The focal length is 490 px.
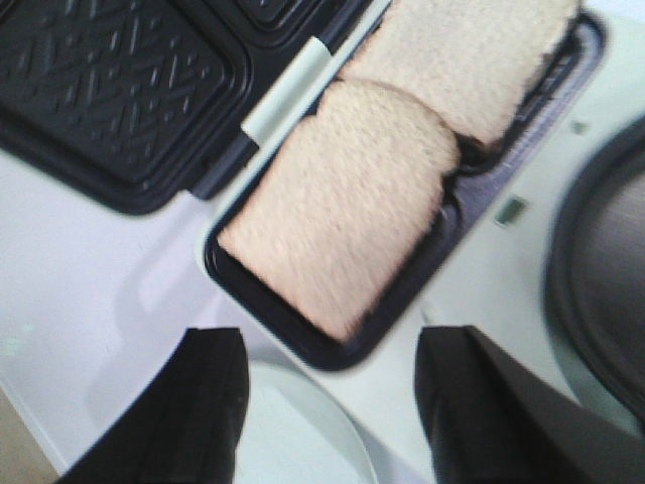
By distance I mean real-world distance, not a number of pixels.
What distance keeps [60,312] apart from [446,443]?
1.335 feet

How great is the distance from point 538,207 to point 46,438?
38.2cm

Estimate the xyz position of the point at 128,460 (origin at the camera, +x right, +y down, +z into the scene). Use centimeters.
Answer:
(-2.8, 3.3, 7.3)

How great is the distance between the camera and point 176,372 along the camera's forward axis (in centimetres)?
9.5

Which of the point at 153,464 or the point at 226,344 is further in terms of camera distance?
the point at 226,344

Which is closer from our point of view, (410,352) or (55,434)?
(410,352)

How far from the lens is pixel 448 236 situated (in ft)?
0.85

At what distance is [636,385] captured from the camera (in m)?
0.20

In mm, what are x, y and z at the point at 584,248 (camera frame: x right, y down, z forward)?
(121, 8, 229)

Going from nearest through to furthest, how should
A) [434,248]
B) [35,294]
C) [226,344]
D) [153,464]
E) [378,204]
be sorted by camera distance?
[153,464] < [226,344] < [378,204] < [434,248] < [35,294]

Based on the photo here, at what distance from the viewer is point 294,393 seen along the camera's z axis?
0.32 m

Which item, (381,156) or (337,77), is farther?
(337,77)

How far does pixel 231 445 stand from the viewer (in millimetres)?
96

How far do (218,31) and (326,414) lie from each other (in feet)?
0.76

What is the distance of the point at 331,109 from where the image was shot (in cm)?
26.0

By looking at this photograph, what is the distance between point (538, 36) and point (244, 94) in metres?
0.17

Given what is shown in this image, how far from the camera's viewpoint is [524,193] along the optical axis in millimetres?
253

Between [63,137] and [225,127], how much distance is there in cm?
8.8

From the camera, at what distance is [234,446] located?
0.10 meters

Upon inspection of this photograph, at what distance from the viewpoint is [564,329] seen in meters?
0.23

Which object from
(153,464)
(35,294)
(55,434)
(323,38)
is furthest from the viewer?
(35,294)

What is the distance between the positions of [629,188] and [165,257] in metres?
0.32

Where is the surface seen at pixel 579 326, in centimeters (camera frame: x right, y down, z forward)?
(11.4, 4.2, 21.8)
